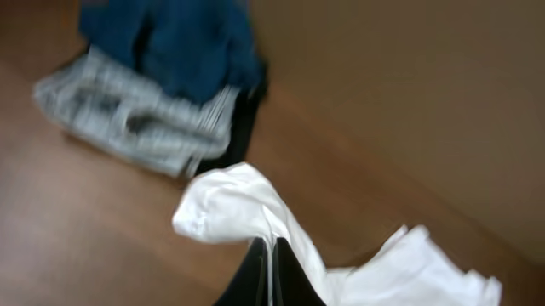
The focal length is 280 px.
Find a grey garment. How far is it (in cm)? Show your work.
Pixel: (108, 104)
Edges: (120, 156), (143, 76)
Span in the image = √((143 - 120)² + (156 - 76)²) = 83 px
True span ≈ 10.8 cm
Depth = focal length × true span / span in the image = 280 × 10.8 / 83 = 36.4 cm
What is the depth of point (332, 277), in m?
0.416
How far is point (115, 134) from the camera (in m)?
0.347
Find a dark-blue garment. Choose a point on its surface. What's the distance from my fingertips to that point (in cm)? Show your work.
Where the fingertips would meet: at (270, 251), depth ≈ 9.5 cm
Dark-blue garment: at (180, 39), depth ≈ 35.5 cm
Ahead = object depth - fingertip depth = 35.5 - 9.5 = 26.0 cm
Right of the fingertips ≈ -11.8 cm
Down from the fingertips ≈ -18.1 cm
Total distance = √(ahead² + right² + down²) = √(26.0² + (-11.8)² + (-18.1)²) = 33.8 cm
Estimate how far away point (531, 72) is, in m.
0.372
